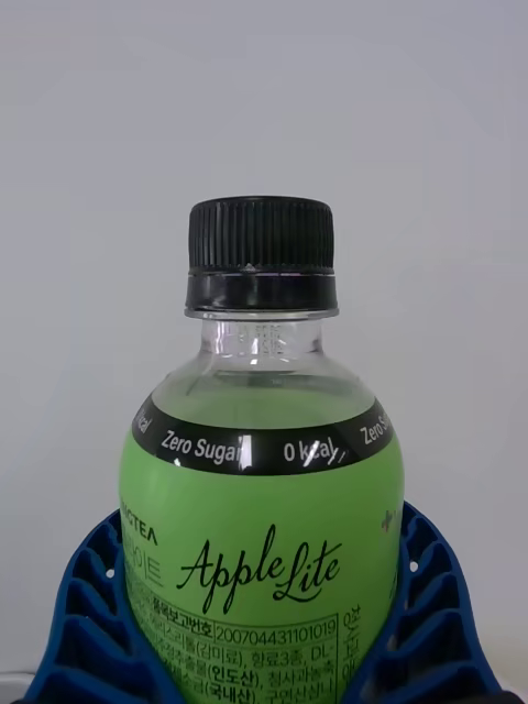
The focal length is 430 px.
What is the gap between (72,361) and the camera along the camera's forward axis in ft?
0.94

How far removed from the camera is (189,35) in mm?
280

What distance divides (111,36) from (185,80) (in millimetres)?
59

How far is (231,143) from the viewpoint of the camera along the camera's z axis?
0.28m

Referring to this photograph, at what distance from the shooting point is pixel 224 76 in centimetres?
27.8

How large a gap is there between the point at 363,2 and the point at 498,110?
110 mm

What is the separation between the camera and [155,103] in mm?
282

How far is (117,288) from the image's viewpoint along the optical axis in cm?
28.5

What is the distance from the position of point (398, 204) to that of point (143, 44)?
19.8 centimetres

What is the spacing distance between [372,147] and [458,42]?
0.08 metres

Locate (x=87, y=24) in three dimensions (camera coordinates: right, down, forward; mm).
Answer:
(-117, -219, 285)

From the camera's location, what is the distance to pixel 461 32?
0.27 meters

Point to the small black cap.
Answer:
[261,255]

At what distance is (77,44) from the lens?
28.6 centimetres

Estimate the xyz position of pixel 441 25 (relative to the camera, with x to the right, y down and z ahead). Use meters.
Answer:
(0.113, -0.206, 0.269)
